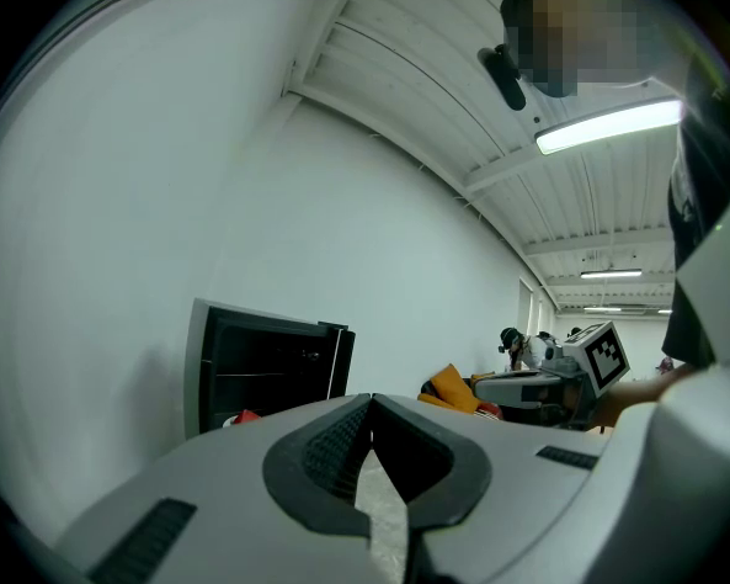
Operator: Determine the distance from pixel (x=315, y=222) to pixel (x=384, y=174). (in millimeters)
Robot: 782 millimeters
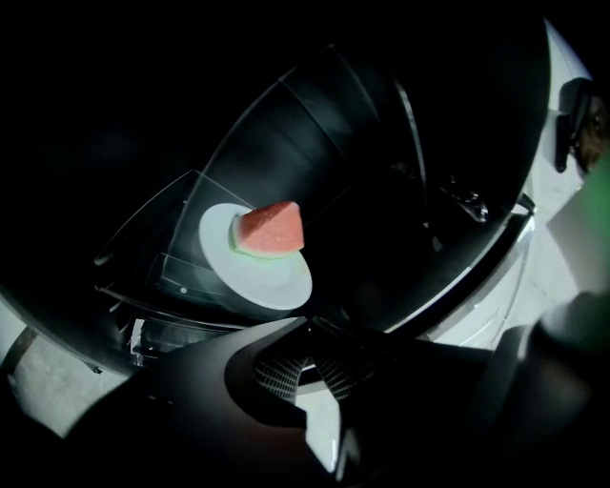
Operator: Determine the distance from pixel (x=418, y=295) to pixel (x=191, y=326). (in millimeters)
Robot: 547 millimeters
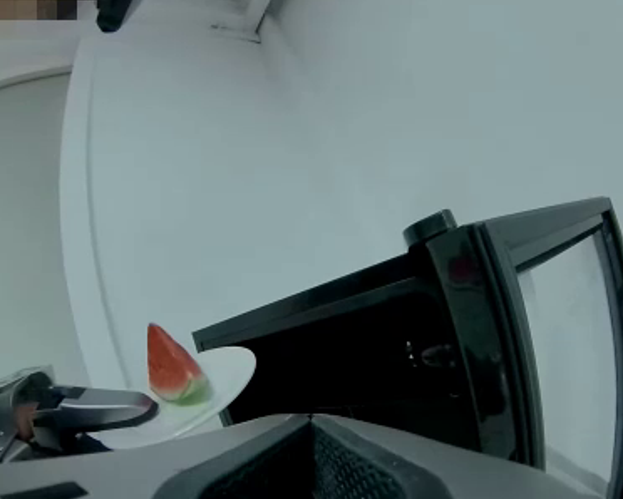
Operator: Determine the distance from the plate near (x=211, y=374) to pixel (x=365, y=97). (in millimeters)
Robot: 1035 millimeters
